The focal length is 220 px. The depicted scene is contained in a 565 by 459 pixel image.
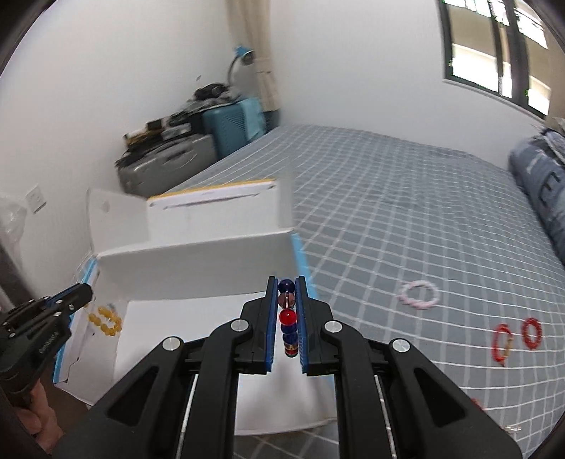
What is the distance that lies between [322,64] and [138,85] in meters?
0.96

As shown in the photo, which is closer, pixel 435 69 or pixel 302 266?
pixel 302 266

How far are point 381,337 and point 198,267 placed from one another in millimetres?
288

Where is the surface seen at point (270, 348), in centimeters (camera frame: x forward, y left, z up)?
(6.7, 0.4, -4.0)

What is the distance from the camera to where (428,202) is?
584 millimetres

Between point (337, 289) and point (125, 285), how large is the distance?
0.38m

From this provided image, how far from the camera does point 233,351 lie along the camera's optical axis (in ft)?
0.21

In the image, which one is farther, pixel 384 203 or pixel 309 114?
pixel 309 114

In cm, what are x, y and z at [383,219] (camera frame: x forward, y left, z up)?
(52.2, -25.8, 2.6)

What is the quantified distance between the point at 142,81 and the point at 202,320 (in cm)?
109.1

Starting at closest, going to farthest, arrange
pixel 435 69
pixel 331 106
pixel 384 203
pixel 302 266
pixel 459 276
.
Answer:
1. pixel 302 266
2. pixel 459 276
3. pixel 384 203
4. pixel 435 69
5. pixel 331 106

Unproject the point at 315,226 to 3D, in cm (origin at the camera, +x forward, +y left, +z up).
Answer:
(51.1, -7.6, 0.8)

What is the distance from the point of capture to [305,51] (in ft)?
3.06

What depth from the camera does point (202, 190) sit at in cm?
50.0

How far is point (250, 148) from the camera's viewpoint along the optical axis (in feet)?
3.31

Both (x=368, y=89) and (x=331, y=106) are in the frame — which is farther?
(x=331, y=106)

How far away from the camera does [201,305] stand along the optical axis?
13.25 inches

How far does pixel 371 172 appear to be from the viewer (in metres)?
0.77

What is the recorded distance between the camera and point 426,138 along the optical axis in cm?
89.6

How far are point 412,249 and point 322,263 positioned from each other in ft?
0.69

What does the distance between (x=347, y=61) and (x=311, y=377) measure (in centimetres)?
129.3

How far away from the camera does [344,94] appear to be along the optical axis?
996mm

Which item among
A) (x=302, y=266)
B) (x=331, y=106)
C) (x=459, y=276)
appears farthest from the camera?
(x=331, y=106)
